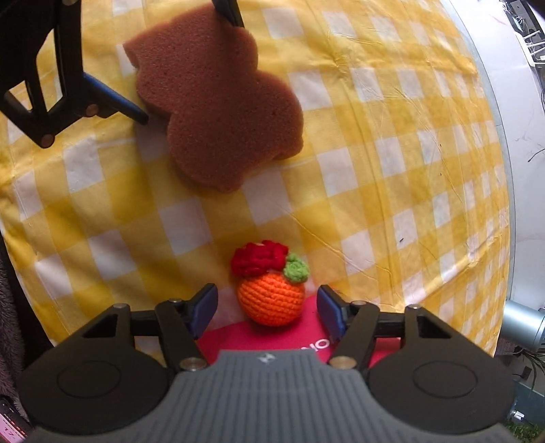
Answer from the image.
[INFO] closest to lens, the point at (x=217, y=282) or the point at (x=423, y=259): the point at (x=217, y=282)
[INFO] closest to lens, the point at (x=201, y=151) or the point at (x=286, y=207): the point at (x=201, y=151)
[INFO] closest to lens, the point at (x=481, y=179) or the point at (x=86, y=222): the point at (x=86, y=222)
